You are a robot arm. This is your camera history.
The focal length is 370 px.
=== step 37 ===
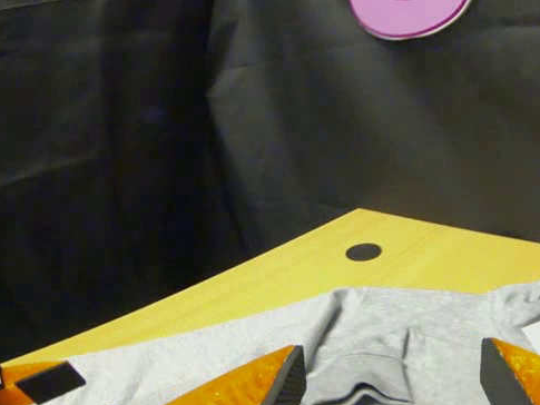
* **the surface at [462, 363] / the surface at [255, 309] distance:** 28 cm
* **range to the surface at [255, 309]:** 46 cm
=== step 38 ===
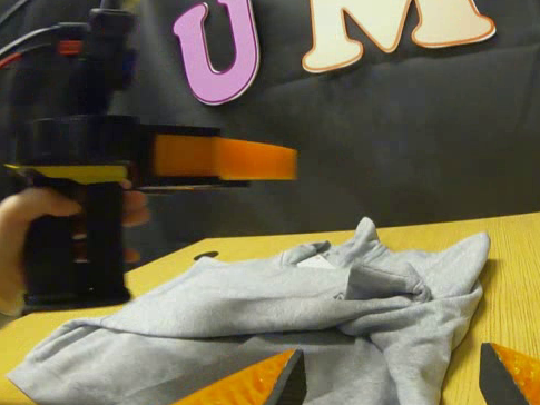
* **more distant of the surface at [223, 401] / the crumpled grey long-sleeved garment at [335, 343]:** the crumpled grey long-sleeved garment at [335, 343]
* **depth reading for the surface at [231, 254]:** 73 cm
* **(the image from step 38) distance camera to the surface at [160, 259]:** 84 cm
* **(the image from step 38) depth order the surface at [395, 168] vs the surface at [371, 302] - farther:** the surface at [395, 168]
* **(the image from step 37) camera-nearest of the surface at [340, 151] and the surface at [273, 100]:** the surface at [340, 151]
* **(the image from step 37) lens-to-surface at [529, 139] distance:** 37 cm
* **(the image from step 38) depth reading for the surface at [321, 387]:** 21 cm
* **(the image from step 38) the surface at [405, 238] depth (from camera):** 56 cm
